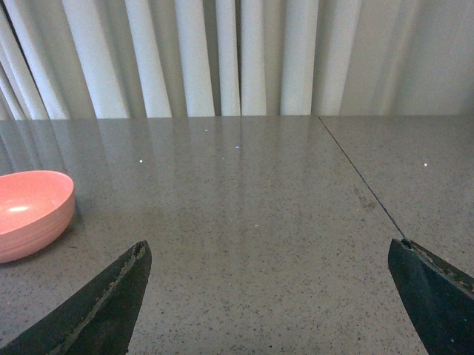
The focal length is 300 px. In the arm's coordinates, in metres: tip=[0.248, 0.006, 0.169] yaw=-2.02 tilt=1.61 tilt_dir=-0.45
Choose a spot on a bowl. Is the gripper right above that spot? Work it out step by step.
Bowl: at (37, 199)
Going straight down, the gripper lands: below the picture
Error right in the picture ≈ -0.272 m
Error up in the picture ≈ 0.246 m
Picture right, in the arm's axes = (cos(yaw), sin(yaw)) = (cos(-2.02), sin(-2.02)) = (-0.434, -0.901)
Picture up, in the arm's axes = (-sin(yaw), cos(yaw)) = (0.901, -0.434)
Move = error right × picture right + error up × picture up = -0.272 × (-0.434, -0.901) + 0.246 × (0.901, -0.434) = (0.340, 0.138) m
Target = tip + move = (0.248, 0.006) + (0.340, 0.138) = (0.588, 0.144) m
Distance to move = √(0.340² + 0.138²) = 0.367 m
Lined up (within 0.02 m)? 0.367 ≥ 0.02, so no
